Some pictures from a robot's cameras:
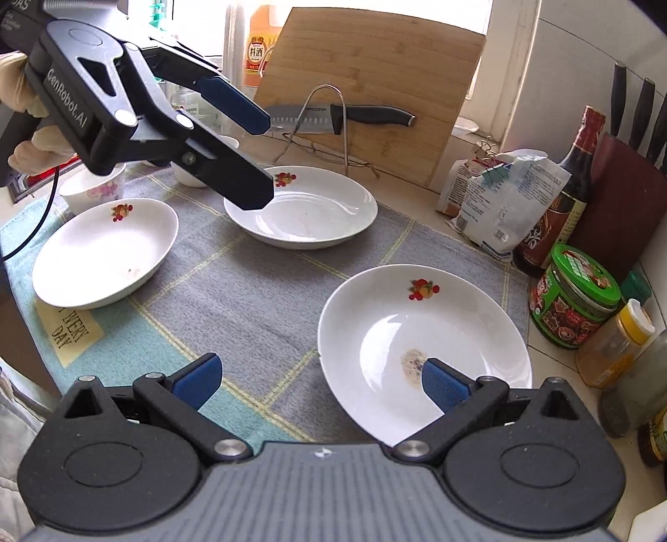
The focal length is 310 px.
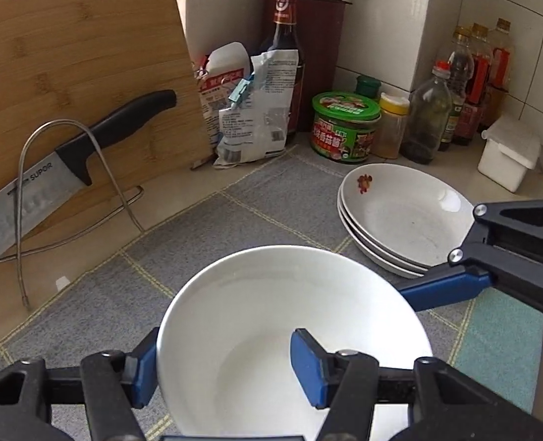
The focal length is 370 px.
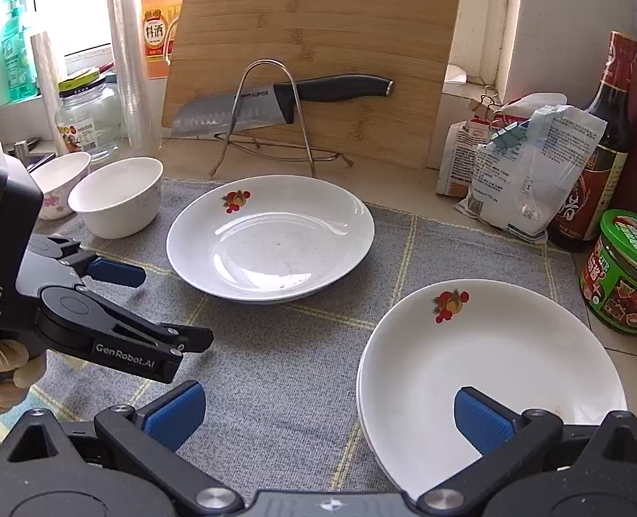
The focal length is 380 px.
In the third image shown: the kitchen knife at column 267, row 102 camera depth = 408 millimetres
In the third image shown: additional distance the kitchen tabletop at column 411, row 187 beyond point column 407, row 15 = 118 millimetres
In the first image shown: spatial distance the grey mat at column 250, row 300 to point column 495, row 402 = 231 millimetres
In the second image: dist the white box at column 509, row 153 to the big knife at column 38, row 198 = 673 millimetres
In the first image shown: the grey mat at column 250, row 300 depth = 275 millimetres
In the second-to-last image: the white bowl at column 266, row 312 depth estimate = 172 millimetres
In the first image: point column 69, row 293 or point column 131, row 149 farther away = point column 69, row 293
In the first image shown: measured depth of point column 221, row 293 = 278 millimetres
